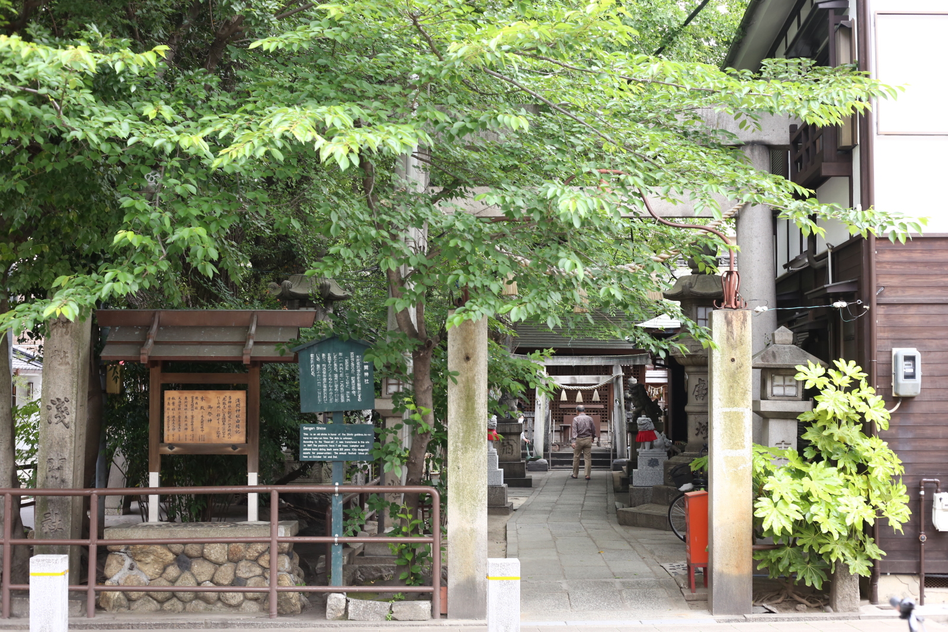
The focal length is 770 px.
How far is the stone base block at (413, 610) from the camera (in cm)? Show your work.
Endpoints: (391, 611), (431, 610)
Physical size ~ 39.2 cm
Size in the image = sqrt((431 - 391)**2 + (611 - 610)**2) = 40 px
Distance = focal length * physical size / size in the image = 770 * 39.2 / 40 = 754.6 cm
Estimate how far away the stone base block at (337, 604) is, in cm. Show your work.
Endpoints: (336, 592), (336, 620)
Physical size ~ 27.3 cm
Size in the image = 620 - 592 = 28 px
Distance = focal length * physical size / size in the image = 770 * 27.3 / 28 = 750.8 cm
